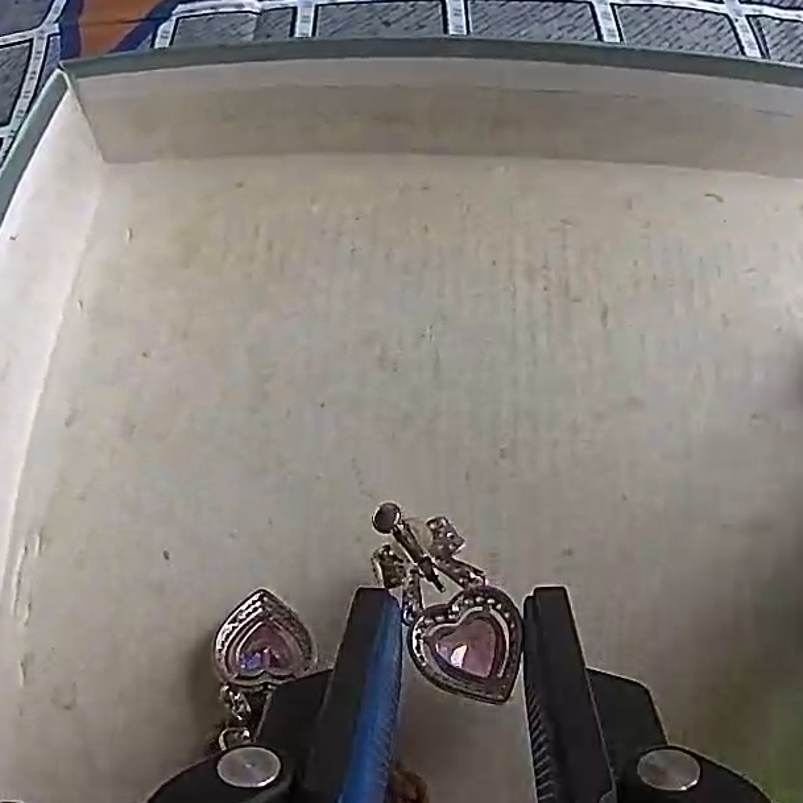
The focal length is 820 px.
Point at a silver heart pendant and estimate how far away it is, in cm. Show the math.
Pixel: (467, 642)
Endpoints: (461, 695), (466, 590)
Span in pixels = sqrt((466 - 461)**2 + (695 - 590)**2) = 105 px
True span ~ 1.8 cm
Distance from the camera = focal length * true span / span in pixels = 820 * 1.8 / 105 = 14.1 cm
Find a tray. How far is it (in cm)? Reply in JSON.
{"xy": [547, 303], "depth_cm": 17.1}
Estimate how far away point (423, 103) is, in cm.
17.5
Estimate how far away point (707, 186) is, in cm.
18.7
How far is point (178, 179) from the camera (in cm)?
18.6
